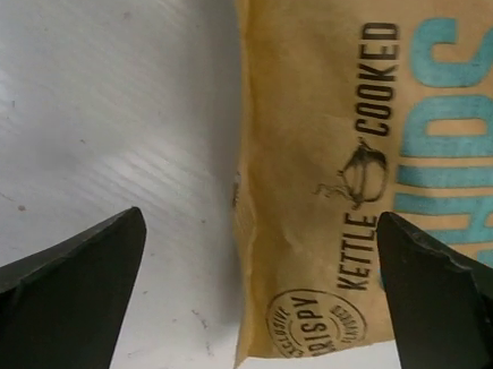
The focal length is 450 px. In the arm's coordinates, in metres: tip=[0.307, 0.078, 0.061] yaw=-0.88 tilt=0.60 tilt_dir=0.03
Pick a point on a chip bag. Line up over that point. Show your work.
Chip bag: at (440, 67)
Going straight down, the gripper lands at: (236, 188)
Offset right in the picture ≈ 0.060 m
Offset up in the picture ≈ 0.049 m
Picture right, in the arm's axes = (cos(yaw), sin(yaw)) = (cos(-0.88), sin(-0.88)) = (0.637, -0.771)
Picture up, in the arm's axes = (-sin(yaw), cos(yaw)) = (0.771, 0.637)
Move = offset right * picture right + offset up * picture up = 0.060 * (0.637, -0.771) + 0.049 * (0.771, 0.637) = (0.076, -0.015) m
New position = tip + move = (0.307, 0.078) + (0.076, -0.015) = (0.383, 0.063) m
Distance to move = sqrt(0.076^2 + (-0.015)^2) = 0.077 m
Lined up before the move (within 0.02 m)? 0.077 >= 0.02, so no
